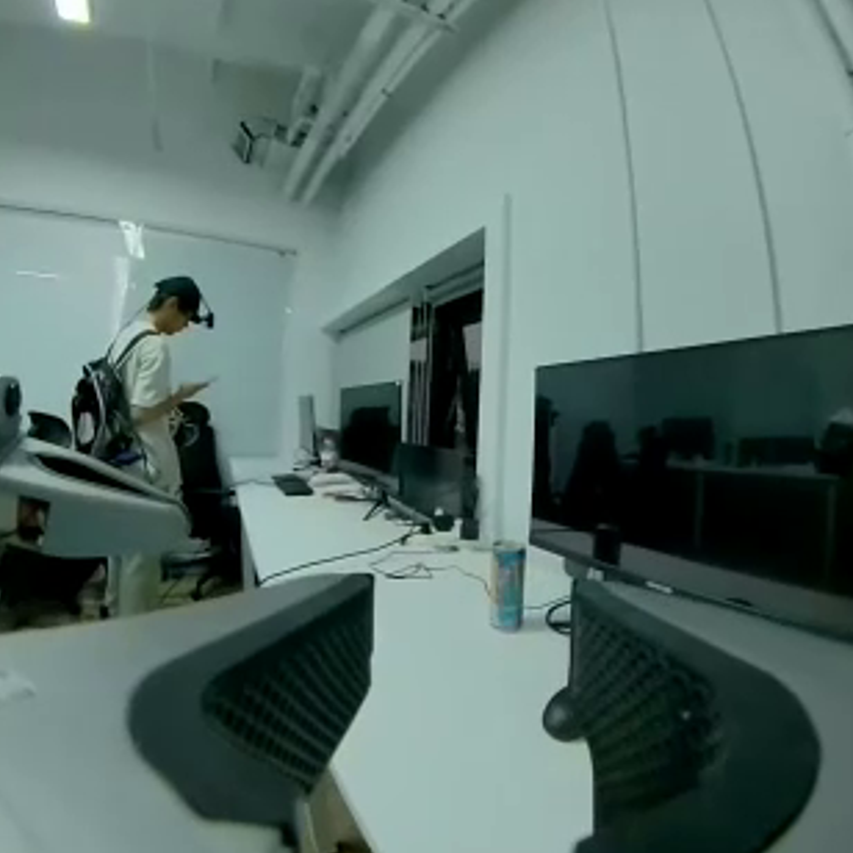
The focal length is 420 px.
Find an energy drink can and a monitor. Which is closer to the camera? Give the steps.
Energy drink can: pixel (505, 558), depth ~ 63.5 cm
Monitor: pixel (369, 425), depth ~ 148.8 cm
Depths: 63.5 < 148.8
Closer: energy drink can
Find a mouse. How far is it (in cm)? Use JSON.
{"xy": [560, 718], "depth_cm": 37.2}
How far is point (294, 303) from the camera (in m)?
3.027
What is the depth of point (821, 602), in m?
0.357
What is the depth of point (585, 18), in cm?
106.5
